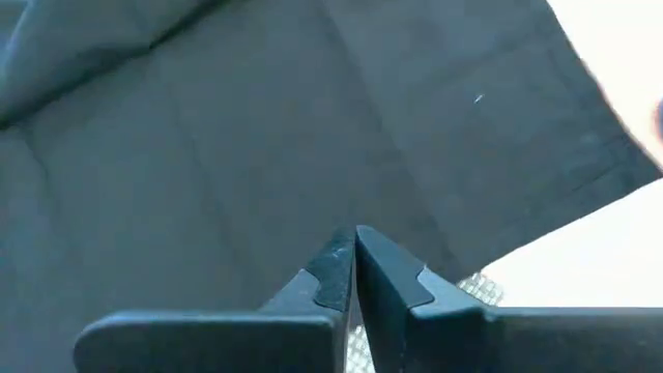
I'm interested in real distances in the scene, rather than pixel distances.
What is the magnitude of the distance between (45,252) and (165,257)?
0.301ft

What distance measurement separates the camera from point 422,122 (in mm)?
201

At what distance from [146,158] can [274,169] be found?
0.090 metres

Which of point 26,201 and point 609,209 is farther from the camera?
point 26,201

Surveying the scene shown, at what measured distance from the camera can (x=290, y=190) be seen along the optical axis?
0.688ft

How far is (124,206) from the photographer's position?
0.226m

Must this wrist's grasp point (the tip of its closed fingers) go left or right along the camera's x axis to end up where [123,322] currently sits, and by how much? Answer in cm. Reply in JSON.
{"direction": "left", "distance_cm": 3.2}

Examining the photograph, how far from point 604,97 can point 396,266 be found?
0.645 ft

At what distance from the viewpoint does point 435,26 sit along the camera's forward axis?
0.206 m

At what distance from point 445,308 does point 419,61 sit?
0.589ft

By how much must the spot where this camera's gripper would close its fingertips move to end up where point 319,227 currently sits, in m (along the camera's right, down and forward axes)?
(-0.016, 0.006, 0.095)

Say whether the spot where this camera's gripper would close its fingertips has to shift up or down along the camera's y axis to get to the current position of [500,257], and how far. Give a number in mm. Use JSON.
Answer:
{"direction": "down", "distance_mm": 21}

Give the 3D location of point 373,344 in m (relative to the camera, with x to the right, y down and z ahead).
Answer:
(0.011, 0.039, 0.083)

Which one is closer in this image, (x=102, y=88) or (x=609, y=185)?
(x=609, y=185)

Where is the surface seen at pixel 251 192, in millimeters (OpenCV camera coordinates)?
(-49, 3, 214)

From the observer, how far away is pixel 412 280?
6.9cm

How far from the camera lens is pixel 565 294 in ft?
0.614

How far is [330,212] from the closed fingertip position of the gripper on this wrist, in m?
0.095

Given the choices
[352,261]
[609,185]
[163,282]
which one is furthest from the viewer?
[163,282]

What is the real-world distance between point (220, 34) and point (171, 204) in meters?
0.118

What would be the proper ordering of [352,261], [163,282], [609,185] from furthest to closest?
[163,282] > [609,185] > [352,261]

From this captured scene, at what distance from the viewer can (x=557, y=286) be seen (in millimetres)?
188

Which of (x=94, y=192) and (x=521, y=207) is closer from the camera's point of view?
(x=521, y=207)

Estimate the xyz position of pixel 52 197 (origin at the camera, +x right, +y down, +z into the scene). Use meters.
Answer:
(-0.194, 0.008, 0.236)

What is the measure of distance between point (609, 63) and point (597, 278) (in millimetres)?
122

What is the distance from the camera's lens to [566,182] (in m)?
0.190

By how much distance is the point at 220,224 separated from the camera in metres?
0.216
